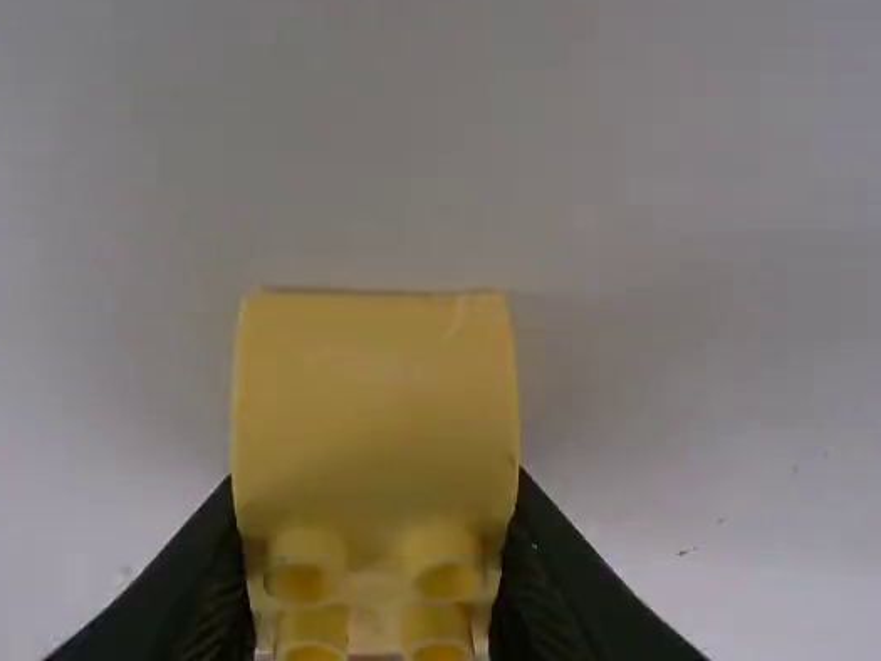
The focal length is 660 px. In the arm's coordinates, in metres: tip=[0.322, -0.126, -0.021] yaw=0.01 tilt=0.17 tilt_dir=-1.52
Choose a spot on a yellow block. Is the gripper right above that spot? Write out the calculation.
Yellow block: at (375, 411)
Spot straight below the gripper: (375, 502)
Offset right in the image ≈ -0.001 m
Offset up in the image ≈ 0.028 m
Image right, in the arm's axes = (cos(yaw), sin(yaw)) = (cos(0.01), sin(0.01)) = (1.000, 0.010)
Image up, in the arm's axes = (-sin(yaw), cos(yaw)) = (-0.010, 1.000)
Move = offset right * image right + offset up * image up = -0.001 * (1.000, 0.010) + 0.028 * (-0.010, 1.000) = (-0.001, 0.028) m
Target = tip + move = (0.322, -0.126) + (-0.001, 0.028) = (0.321, -0.098) m
Length of the move = sqrt((-0.001)^2 + 0.028^2) = 0.028 m
Lined up (within 0.02 m)? 0.028 >= 0.02, so no
